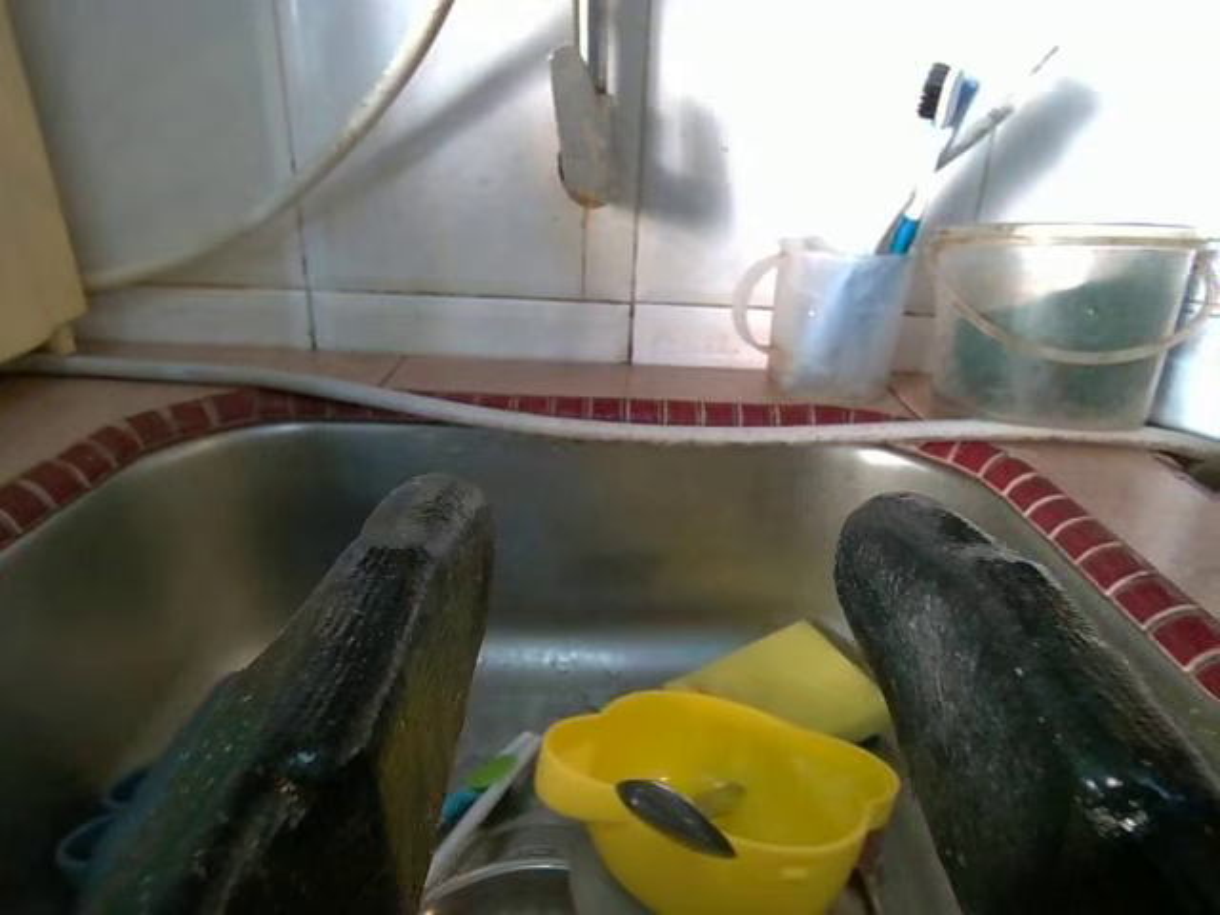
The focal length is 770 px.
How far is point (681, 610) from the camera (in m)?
0.42
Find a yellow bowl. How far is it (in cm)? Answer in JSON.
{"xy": [820, 792], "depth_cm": 30.6}
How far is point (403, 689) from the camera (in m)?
0.06
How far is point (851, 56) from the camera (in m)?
0.40
